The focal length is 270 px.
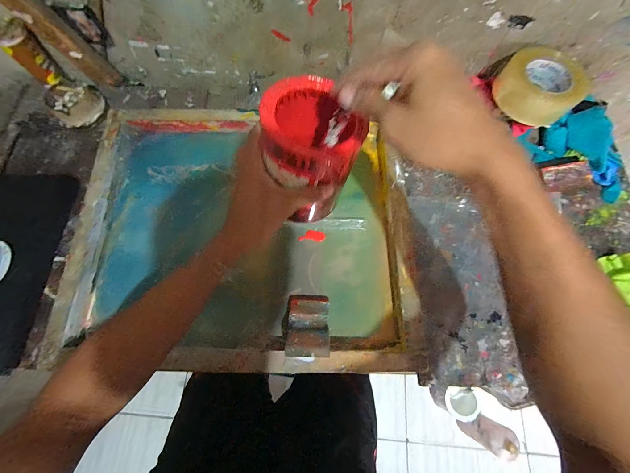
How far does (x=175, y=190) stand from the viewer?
1.699 feet

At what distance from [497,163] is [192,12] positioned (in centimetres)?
57.6

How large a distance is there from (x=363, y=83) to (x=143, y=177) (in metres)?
0.478

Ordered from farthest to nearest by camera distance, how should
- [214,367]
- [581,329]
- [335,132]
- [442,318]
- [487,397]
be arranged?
[487,397] > [442,318] > [214,367] > [335,132] > [581,329]

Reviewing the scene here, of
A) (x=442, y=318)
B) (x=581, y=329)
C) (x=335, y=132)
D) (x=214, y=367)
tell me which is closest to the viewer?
(x=581, y=329)

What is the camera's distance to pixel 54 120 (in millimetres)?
555

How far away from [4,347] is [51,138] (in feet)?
1.313

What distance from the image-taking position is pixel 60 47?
19.87 inches

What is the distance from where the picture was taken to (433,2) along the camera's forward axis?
0.443m

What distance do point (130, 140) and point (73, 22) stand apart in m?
0.220

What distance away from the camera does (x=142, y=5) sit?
0.481 m

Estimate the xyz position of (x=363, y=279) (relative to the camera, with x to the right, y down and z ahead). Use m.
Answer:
(0.083, 0.073, 0.464)

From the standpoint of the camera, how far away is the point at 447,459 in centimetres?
90.2

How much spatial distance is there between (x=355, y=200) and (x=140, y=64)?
1.845ft

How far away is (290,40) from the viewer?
52.1cm

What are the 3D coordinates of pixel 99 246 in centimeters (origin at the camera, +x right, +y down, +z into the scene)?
(-36.7, 1.6, 46.9)

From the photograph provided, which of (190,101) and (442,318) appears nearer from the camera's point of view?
(442,318)

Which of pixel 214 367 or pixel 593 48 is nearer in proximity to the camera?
pixel 214 367

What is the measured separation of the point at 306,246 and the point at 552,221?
35.5 centimetres

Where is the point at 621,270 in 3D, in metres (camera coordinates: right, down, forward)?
(0.503, 0.055, 0.451)

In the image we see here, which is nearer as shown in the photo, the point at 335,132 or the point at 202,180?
the point at 335,132

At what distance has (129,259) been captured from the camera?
1.557 ft

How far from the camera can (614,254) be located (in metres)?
0.461
